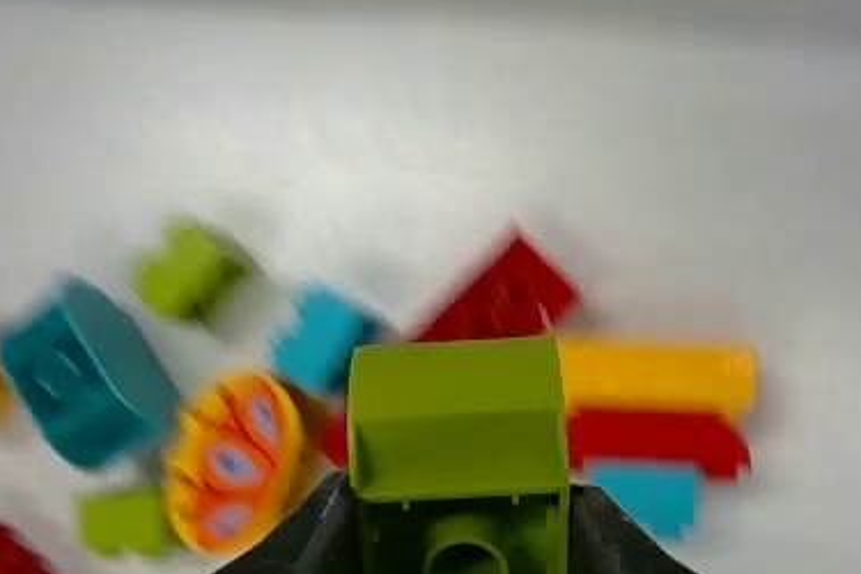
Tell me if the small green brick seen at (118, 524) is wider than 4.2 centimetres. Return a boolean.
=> false
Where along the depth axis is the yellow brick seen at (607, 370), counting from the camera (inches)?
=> 11.0 inches
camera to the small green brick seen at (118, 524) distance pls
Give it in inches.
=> 12.0 inches
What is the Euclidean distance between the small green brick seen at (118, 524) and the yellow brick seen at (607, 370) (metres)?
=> 0.172 metres
